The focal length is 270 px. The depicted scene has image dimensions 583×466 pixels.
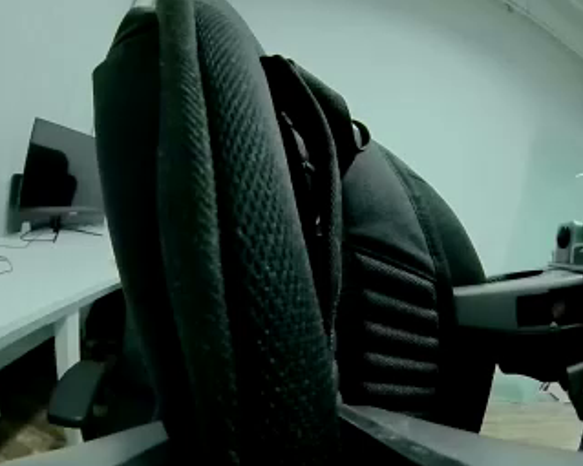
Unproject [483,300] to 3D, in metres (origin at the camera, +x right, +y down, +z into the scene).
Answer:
(0.126, 0.041, 0.157)

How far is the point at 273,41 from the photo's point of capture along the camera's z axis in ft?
6.293

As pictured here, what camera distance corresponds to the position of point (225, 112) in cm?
7.2

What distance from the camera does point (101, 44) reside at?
4.387 feet

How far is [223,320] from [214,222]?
24mm

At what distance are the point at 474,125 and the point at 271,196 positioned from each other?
2.692m

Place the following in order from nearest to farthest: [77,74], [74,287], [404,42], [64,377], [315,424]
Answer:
[315,424], [64,377], [74,287], [77,74], [404,42]

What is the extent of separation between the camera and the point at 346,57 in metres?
1.971

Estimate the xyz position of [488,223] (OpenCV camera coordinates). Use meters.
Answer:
(1.701, -0.126, 2.125)

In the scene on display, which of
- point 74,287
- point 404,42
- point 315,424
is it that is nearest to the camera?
point 315,424

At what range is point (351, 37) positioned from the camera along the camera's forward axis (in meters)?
1.964

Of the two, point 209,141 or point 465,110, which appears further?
point 465,110

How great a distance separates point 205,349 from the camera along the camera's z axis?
0.201 ft

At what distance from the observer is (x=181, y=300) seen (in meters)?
0.063

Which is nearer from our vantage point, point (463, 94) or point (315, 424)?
point (315, 424)

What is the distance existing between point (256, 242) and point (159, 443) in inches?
2.65

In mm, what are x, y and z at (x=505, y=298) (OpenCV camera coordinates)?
(136, 37, 147)

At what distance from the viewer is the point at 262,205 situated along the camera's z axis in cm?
7.1

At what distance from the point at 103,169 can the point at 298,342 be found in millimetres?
78

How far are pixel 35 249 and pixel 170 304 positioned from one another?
49.14 inches

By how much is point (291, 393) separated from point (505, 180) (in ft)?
9.330

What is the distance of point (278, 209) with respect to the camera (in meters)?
0.074

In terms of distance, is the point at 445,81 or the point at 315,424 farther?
the point at 445,81
